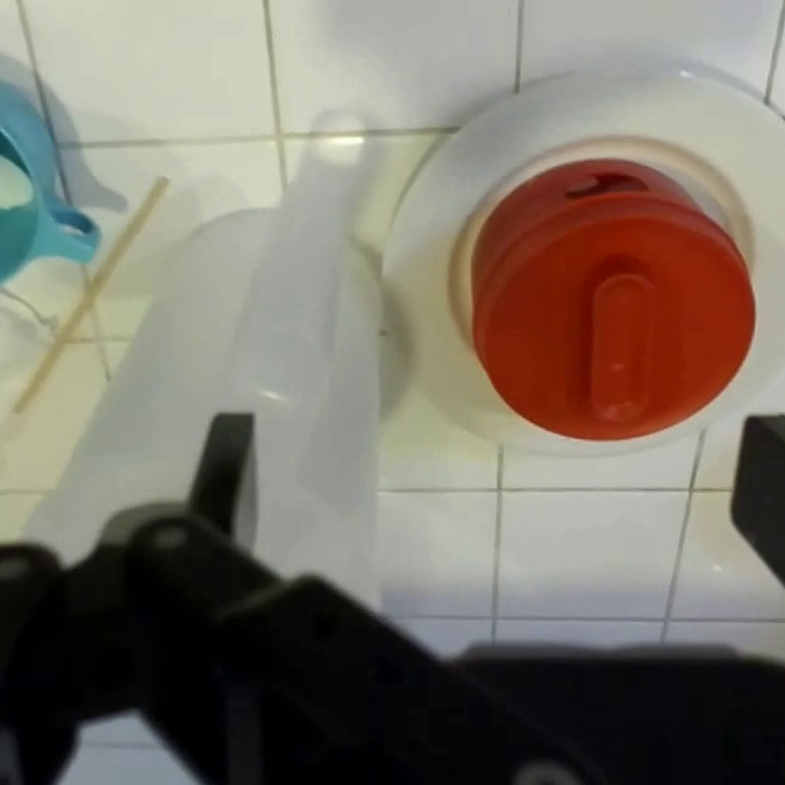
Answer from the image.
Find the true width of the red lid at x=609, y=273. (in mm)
About 112 mm.
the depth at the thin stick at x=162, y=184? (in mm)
About 454 mm.
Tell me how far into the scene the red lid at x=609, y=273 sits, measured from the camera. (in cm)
About 36.1 cm.
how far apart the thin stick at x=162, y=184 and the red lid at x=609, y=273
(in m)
About 0.223 m.
